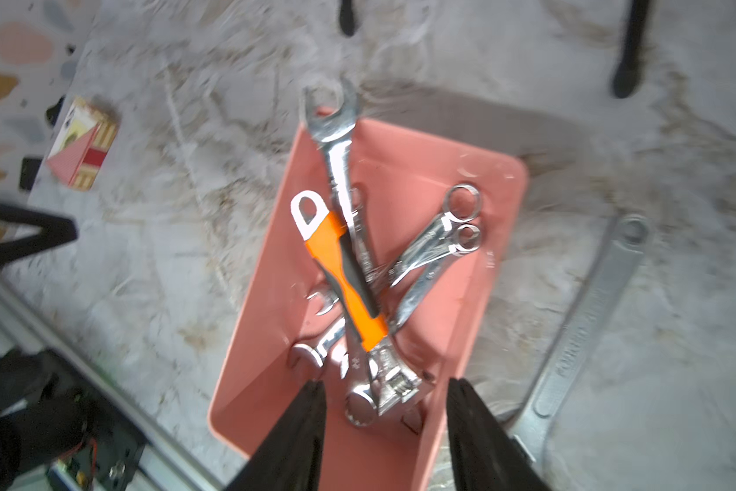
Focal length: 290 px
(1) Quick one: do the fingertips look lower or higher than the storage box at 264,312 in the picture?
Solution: The fingertips are lower in the picture.
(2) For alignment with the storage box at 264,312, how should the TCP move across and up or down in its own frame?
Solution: The alignment correction needed for the storage box at 264,312 in gripper coordinates is 9.8 cm to the left and 7.0 cm down.
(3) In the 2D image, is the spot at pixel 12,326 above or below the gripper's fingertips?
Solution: The spot at pixel 12,326 appears above the gripper's fingertips in the 2D image.
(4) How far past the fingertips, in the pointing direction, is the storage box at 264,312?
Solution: Along the gripper's pointing direction, the storage box at 264,312 lies ahead of the fingertips by 11.5 cm.
